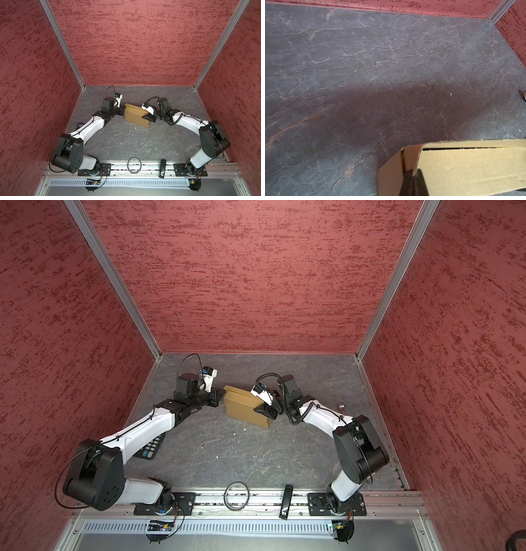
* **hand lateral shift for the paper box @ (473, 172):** 5.6cm to the right
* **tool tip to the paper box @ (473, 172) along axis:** 2.2cm
